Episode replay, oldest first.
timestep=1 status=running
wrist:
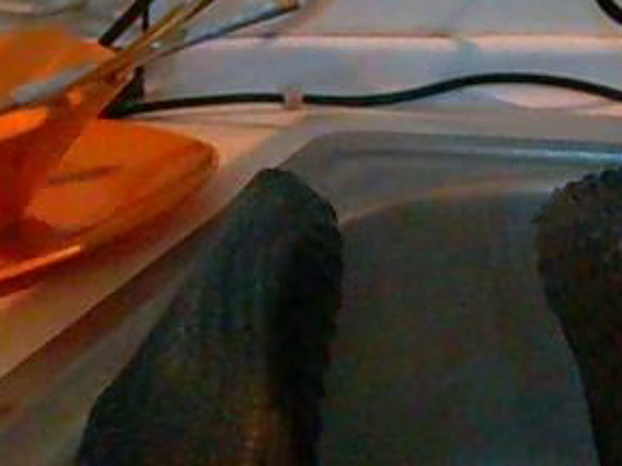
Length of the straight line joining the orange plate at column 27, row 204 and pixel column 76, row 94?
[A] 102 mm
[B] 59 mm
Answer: [B]
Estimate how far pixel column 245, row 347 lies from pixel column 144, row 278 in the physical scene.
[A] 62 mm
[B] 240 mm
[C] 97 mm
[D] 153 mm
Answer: [B]
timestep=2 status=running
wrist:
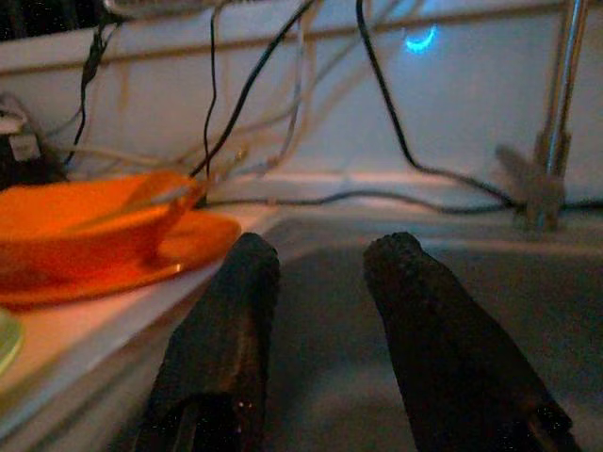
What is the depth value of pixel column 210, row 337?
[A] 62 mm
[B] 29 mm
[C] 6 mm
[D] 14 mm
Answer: [A]
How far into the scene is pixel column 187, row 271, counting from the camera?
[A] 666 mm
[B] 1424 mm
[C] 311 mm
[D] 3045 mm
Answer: [C]
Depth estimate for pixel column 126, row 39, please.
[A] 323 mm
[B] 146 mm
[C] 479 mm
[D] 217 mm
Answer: [C]
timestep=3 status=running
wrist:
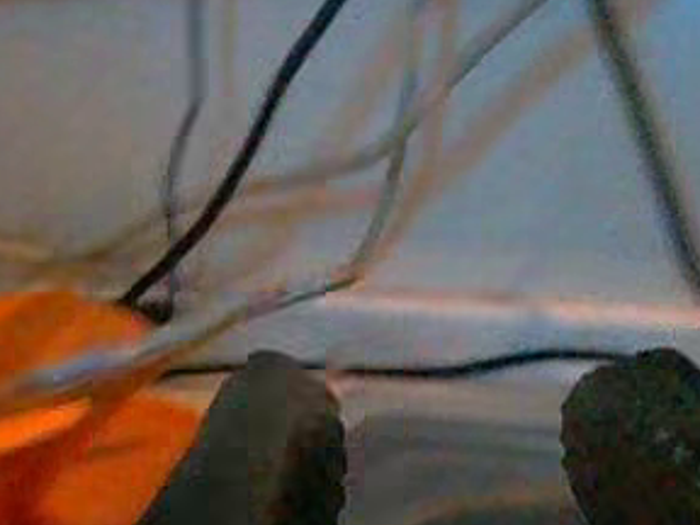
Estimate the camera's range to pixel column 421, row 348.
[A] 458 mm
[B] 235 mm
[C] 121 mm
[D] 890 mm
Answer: [A]
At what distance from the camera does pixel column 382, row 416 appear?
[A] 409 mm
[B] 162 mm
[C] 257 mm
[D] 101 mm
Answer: [A]
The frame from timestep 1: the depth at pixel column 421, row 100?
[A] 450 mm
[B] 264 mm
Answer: [A]
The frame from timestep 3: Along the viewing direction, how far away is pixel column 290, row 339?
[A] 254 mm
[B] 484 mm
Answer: [B]
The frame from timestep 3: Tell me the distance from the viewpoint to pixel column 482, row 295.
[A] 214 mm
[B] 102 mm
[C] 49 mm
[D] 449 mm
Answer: [D]
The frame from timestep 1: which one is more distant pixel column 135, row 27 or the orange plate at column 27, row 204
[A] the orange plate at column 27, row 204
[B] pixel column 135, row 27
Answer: [B]
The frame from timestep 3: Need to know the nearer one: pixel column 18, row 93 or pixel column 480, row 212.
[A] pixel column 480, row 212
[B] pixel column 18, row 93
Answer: [A]
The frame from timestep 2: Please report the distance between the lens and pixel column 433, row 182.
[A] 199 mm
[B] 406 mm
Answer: [B]
